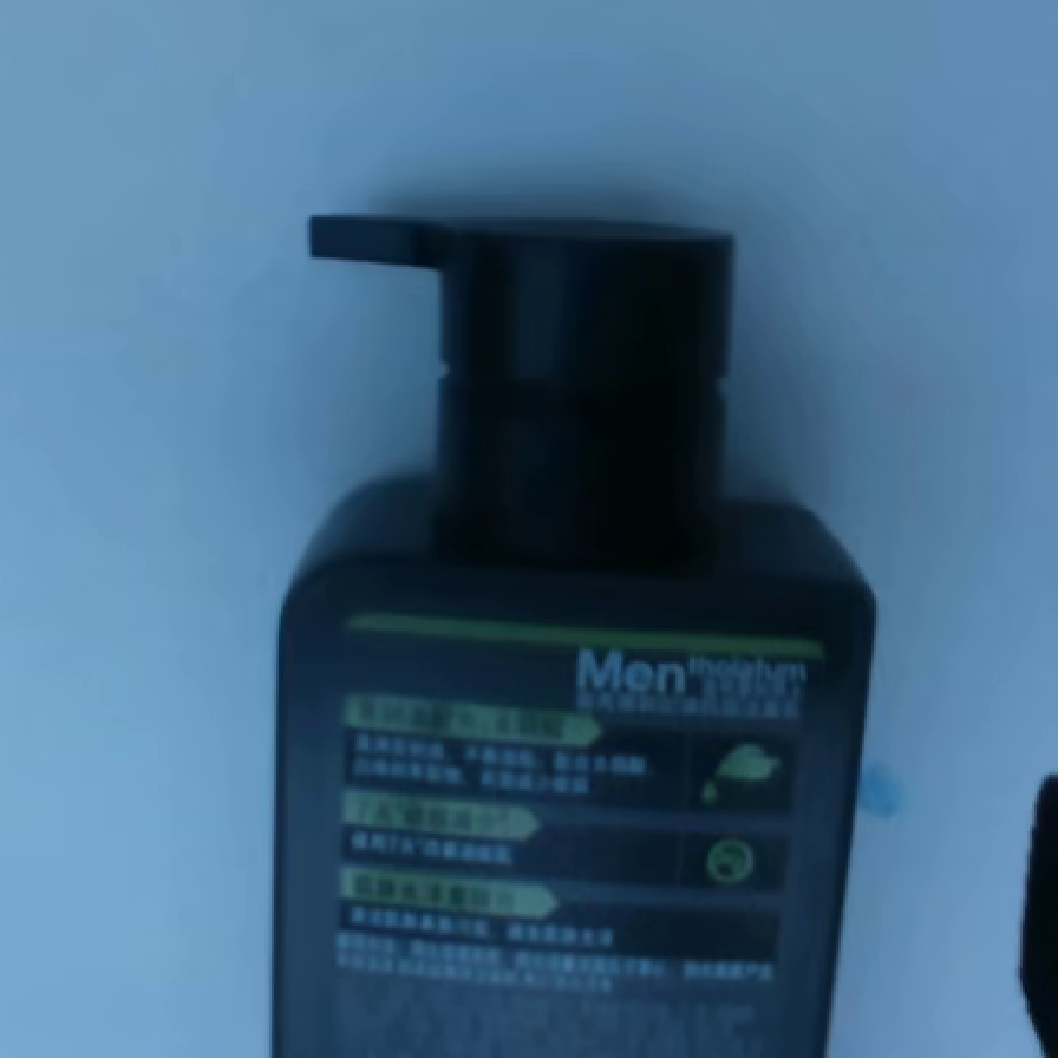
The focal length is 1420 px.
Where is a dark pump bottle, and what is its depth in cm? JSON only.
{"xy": [577, 674], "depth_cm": 14.9}
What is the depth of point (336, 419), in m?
0.183
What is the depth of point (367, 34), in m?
0.172
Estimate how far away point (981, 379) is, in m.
0.179
